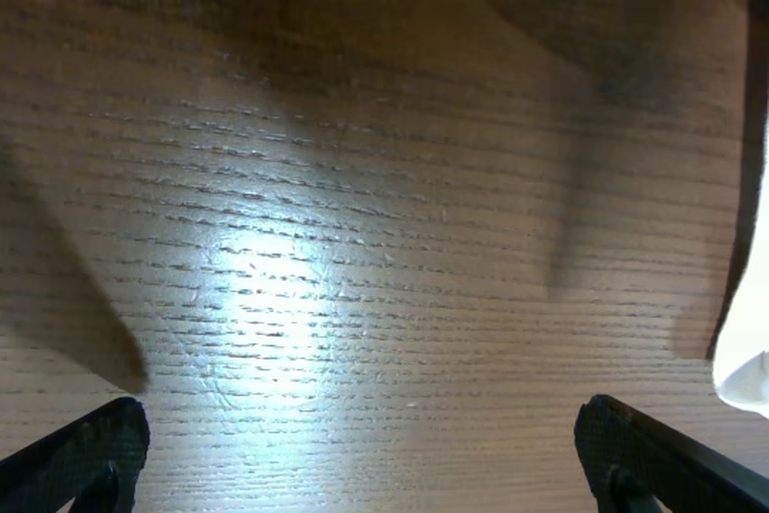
[request] Do we move right or left to line up with the white fabric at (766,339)?
[reply] Right.
[request] what's the forward distance to the white fabric from the fingertips along the tool axis
[reply] 1.8 inches.
